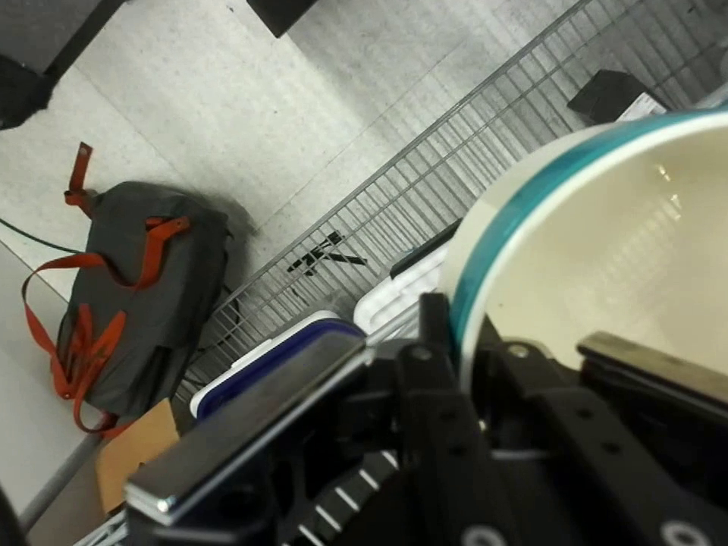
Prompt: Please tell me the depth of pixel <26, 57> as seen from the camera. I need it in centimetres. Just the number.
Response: 22

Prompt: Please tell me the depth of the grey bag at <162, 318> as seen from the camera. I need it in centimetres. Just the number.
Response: 88

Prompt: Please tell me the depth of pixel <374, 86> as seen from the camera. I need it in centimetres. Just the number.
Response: 92

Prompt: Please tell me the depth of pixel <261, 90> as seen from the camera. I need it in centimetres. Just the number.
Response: 95

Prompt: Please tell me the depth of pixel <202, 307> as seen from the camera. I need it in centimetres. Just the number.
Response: 95

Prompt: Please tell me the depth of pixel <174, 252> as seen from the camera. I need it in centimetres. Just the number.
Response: 89

